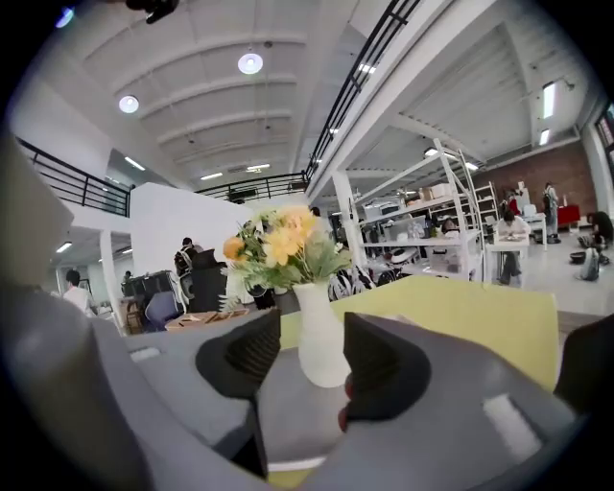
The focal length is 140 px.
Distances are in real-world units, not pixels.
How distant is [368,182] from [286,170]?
576.2 centimetres

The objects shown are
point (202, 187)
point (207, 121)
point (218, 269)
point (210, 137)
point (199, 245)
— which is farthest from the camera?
point (202, 187)

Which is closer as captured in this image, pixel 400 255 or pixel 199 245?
pixel 400 255

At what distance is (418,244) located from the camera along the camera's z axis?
4.955ft

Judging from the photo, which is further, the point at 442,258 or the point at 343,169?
the point at 343,169

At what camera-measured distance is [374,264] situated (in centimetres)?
271.7

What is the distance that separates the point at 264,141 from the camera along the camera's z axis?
5775 mm

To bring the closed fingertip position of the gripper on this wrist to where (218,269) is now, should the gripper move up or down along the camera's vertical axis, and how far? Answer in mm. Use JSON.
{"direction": "down", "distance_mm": 220}

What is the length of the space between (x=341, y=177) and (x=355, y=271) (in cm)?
196.4

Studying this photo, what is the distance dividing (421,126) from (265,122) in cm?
546.6

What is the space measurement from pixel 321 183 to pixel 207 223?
3.043 metres

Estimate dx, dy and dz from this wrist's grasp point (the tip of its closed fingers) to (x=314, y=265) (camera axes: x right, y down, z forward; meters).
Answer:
(0.014, -0.019, 0.098)

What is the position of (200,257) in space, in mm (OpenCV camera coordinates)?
(-1114, 164, 1287)

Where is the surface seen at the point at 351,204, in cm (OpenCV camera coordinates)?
(86.3, -75.4, 285.5)

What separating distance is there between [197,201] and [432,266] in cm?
456.7

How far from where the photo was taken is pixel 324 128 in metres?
3.128

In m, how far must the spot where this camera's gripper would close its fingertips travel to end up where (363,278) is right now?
1.869

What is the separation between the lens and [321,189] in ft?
12.962

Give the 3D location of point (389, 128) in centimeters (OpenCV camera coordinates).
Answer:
(145.4, -203.6, 203.1)

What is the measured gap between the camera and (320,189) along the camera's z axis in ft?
13.003

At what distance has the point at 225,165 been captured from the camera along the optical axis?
6423 millimetres

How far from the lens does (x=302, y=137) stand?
16.056 ft

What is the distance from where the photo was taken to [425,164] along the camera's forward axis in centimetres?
117.6

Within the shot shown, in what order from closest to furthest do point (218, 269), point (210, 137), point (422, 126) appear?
point (218, 269) < point (422, 126) < point (210, 137)

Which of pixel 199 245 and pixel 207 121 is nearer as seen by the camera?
pixel 199 245

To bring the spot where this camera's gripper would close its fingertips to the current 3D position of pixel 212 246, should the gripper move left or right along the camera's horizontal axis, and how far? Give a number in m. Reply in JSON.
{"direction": "left", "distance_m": 2.197}

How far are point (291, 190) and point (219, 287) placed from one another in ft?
16.012
